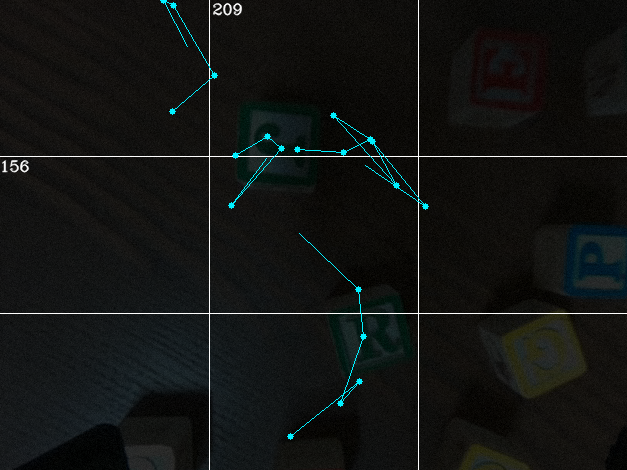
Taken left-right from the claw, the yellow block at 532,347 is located 7 centimeters to the right.
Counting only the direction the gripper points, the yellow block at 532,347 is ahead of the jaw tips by 10 centimeters.
